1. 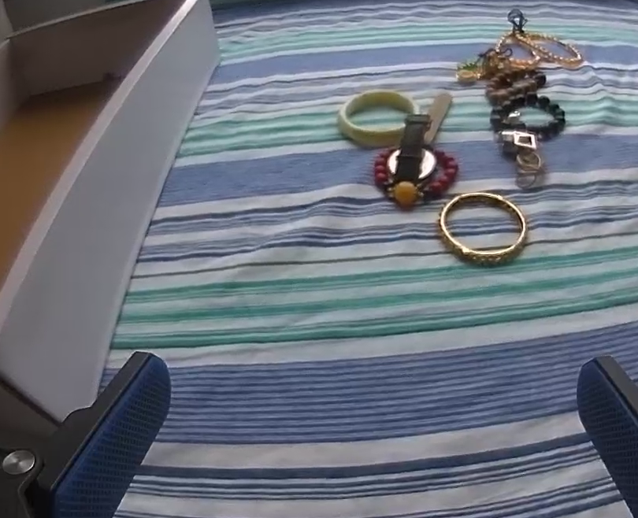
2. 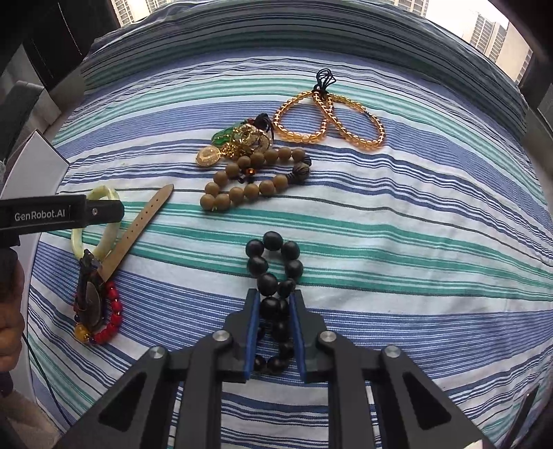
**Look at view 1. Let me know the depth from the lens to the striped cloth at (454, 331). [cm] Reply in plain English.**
Relative to the camera, the striped cloth at (454, 331) sits at a depth of 29.1 cm.

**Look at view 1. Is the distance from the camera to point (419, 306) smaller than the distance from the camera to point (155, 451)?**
Nope.

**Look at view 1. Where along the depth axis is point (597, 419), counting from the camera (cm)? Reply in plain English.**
The distance between the camera and point (597, 419) comes out to 9.0 cm.

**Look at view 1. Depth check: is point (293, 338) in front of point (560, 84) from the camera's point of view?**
Yep.

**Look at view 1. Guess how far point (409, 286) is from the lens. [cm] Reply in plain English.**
Relative to the camera, point (409, 286) sits at a depth of 31.8 cm.

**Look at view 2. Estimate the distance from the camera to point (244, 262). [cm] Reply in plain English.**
The camera sees point (244, 262) at a depth of 15.1 cm.

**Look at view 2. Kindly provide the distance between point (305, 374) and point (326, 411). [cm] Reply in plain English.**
A string stretched from point (305, 374) to point (326, 411) would measure 8.4 cm.

